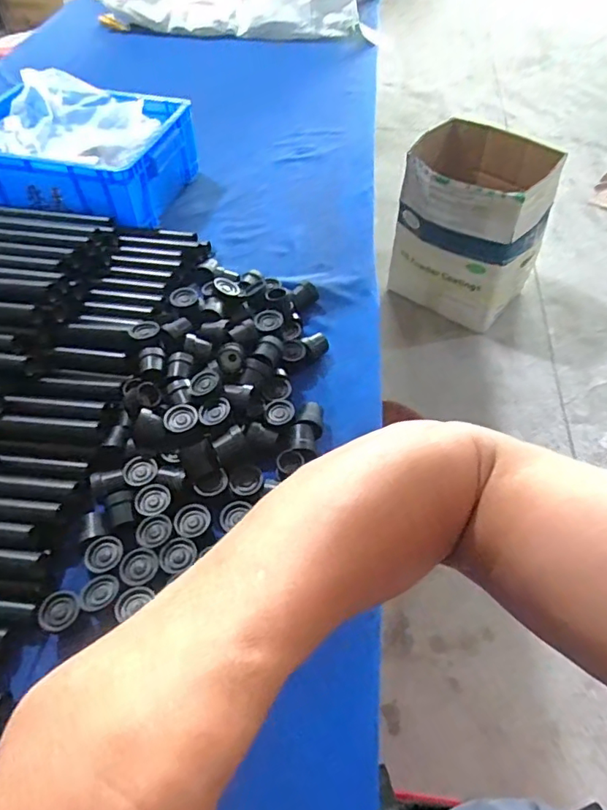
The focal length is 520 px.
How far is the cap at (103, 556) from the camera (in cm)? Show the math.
Edges: (84, 554), (123, 554)
Actual span ≈ 3.8 cm
Apparent span = 123 - 84 = 39 px
Distance from the camera = focal length × actual span / apparent span = 520 × 3.8 / 39 = 50.7 cm
